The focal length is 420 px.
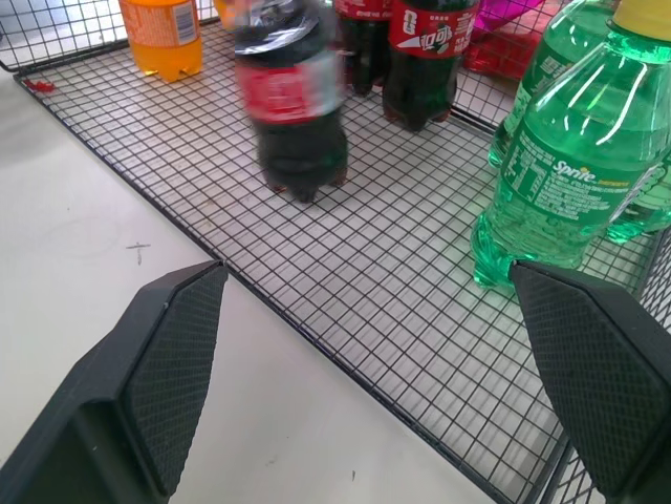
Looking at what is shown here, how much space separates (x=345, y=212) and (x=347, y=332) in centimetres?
9.9

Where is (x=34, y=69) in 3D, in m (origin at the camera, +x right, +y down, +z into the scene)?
(-0.278, -0.169, 0.385)

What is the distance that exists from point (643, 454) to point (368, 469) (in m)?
0.149

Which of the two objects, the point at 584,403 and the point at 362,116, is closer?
the point at 584,403

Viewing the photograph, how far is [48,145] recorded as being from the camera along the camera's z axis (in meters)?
0.320

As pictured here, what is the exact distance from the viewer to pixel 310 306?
0.797 feet

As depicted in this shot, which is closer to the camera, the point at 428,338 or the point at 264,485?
the point at 264,485

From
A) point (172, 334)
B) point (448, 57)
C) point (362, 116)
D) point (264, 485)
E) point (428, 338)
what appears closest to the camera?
point (172, 334)

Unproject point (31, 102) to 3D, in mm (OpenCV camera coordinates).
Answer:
(-260, -129, 357)

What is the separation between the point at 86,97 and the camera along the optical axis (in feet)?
1.213

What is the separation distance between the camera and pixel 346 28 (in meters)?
0.339

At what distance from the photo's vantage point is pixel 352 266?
0.875 feet

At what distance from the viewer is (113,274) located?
0.807ft

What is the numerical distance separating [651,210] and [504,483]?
8.17 inches

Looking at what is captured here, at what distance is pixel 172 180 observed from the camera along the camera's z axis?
306 millimetres

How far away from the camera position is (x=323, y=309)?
0.243m

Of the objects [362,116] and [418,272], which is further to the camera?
[362,116]

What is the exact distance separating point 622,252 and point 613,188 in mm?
143

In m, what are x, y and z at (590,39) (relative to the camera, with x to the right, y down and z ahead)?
(0.150, -0.122, 0.237)

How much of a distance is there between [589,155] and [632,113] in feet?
0.069

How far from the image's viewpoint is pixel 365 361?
0.732 ft

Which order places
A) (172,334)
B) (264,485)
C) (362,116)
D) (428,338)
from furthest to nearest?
1. (362,116)
2. (428,338)
3. (264,485)
4. (172,334)

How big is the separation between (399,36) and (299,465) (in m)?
0.287
